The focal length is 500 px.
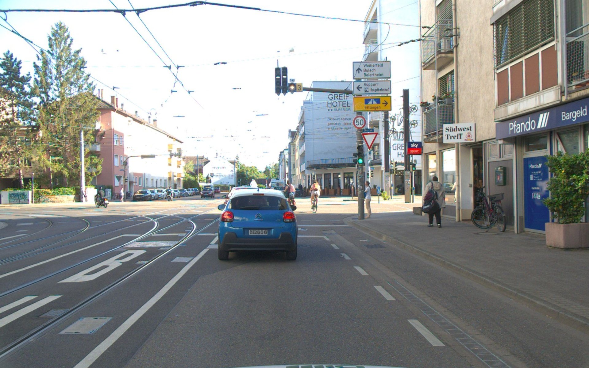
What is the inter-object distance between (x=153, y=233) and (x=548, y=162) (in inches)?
474

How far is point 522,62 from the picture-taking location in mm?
12023

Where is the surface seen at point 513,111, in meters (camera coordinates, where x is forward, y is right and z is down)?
(12.52, 5.41, -1.69)

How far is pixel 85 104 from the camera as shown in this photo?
57.2m

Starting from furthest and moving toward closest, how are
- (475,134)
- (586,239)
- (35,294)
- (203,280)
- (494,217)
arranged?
(475,134) > (494,217) > (586,239) > (203,280) > (35,294)

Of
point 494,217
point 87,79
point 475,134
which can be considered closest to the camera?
point 494,217

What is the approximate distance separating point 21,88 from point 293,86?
47.1 m

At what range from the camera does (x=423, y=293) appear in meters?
7.37

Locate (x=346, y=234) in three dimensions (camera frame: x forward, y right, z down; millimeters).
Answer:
(16552, 1590, 1705)

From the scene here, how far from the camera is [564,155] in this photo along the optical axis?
33.8 feet

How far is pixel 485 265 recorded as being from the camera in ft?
28.5

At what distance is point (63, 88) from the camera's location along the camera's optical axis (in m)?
55.5

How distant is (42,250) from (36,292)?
222 inches

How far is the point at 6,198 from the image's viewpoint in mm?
55579

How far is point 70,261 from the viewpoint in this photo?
10551mm

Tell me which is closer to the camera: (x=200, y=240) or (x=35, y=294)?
(x=35, y=294)

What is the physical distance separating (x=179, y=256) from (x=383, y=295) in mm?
5620

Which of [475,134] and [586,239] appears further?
[475,134]

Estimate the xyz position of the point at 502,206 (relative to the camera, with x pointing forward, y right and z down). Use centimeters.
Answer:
(1379, 564, 68)

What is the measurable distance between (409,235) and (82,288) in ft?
30.0

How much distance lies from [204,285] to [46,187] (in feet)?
224

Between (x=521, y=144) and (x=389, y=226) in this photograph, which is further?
(x=389, y=226)

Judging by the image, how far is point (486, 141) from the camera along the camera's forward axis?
1563cm
